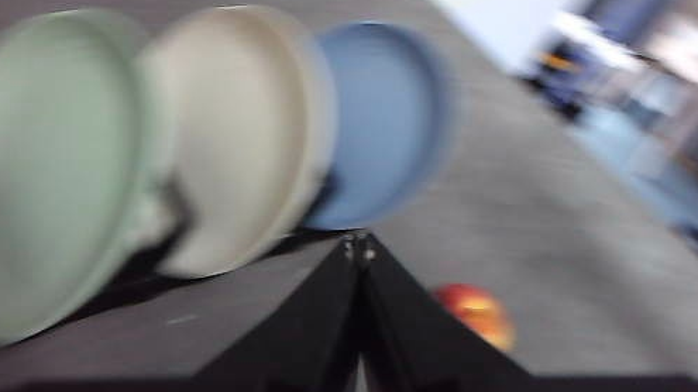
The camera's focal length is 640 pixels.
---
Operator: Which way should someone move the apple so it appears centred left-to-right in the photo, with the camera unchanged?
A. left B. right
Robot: A.
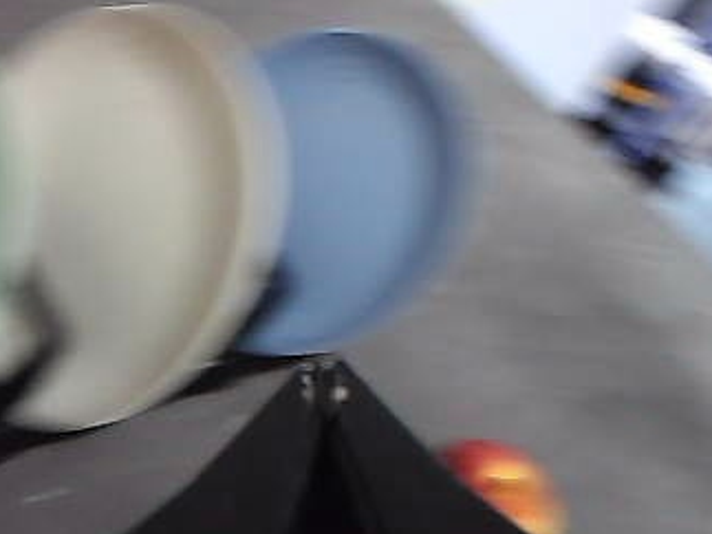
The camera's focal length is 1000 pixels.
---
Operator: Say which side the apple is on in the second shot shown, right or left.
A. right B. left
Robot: A.
